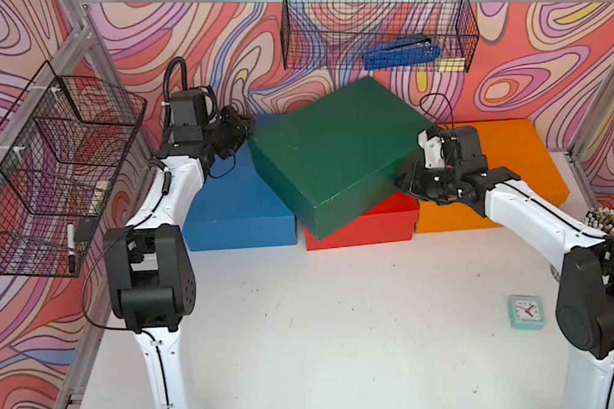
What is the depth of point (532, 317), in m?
0.907
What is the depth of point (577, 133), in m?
1.227
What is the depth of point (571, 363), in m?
0.607
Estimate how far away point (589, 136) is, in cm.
120.1
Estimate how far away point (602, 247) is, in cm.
54.9
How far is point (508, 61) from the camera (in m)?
1.060
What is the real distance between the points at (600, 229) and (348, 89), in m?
0.630
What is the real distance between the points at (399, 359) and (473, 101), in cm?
66.8
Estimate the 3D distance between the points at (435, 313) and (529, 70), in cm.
61.7
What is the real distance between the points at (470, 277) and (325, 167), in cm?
41.1
